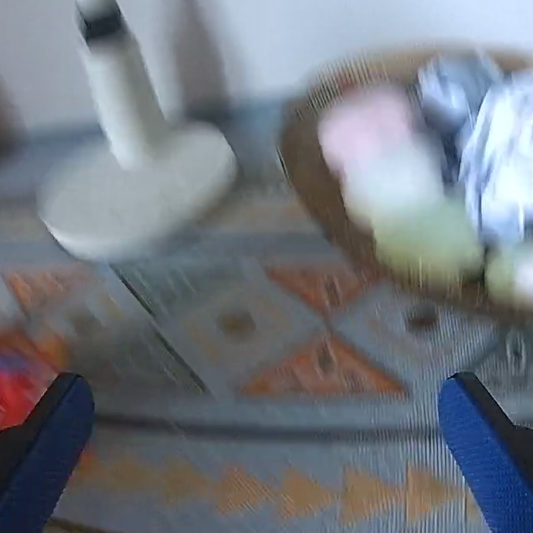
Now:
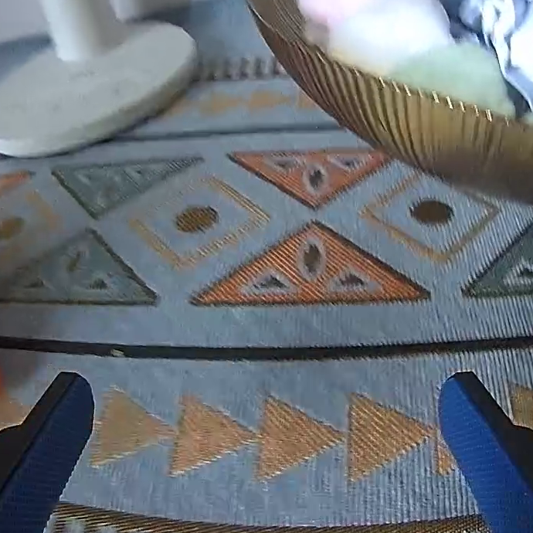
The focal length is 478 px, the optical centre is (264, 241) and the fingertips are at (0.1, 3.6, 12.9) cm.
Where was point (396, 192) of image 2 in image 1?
[394, 303]
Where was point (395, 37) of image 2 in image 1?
[395, 186]
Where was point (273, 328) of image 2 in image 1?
[292, 415]
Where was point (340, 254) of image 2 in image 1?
[346, 357]
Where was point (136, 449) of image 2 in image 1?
[191, 499]
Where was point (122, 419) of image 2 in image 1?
[181, 477]
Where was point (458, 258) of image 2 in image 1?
[438, 362]
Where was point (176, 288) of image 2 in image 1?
[220, 379]
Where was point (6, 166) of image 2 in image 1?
[69, 257]
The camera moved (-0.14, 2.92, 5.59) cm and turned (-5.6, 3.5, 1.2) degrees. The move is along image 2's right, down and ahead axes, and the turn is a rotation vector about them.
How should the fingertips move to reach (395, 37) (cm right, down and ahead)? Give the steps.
Match in image 1: (395, 186)
Lens distortion: too large to triangulate
Depth ≈ 16.9 cm
Right of the camera ≈ 5.1 cm
Down from the camera ≈ -8.0 cm
Offset = (right, down, depth) - fingertips = (5.1, -8.0, 16.9) - (0.1, 3.6, 12.9) = (5.0, -11.6, 4.0) cm
Is that point where the fingertips would close? no
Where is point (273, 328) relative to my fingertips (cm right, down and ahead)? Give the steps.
Match in image 1: (292, 415)
Lens distortion: too large to triangulate
Depth ≈ 16.0 cm
Right of the camera = (x - centre x) × depth / focal length = (273 - 264) × 16.0 / 478 = 0.3 cm
Down from the camera = (y - centre y) × depth / focal length = (328 - 241) × 16.0 / 478 = 2.9 cm
Offset = (right, down, depth) - fingertips = (0.3, 2.9, 16.0) - (0.1, 3.6, 12.9) = (0.2, -0.7, 3.1) cm
Is that point where the fingertips would close? no
